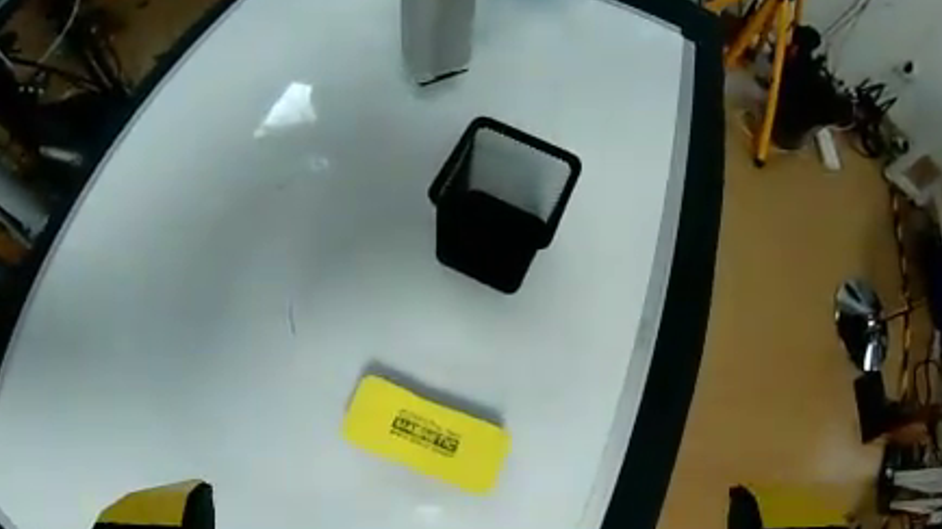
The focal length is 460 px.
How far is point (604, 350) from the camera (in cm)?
34.9
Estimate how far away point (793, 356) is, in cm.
121.3
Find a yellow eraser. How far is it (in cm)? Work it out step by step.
Position in the image: (439, 441)
Edge pixels: (349, 404), (500, 465)
Size in the image = √((500 - 349)² + (465 - 404)²) = 163 px
Actual size ≈ 11.0 cm
Distance from the camera = focal length × actual size / size in the image = 460 × 11.0 / 163 = 31.0 cm
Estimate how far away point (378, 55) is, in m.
0.43
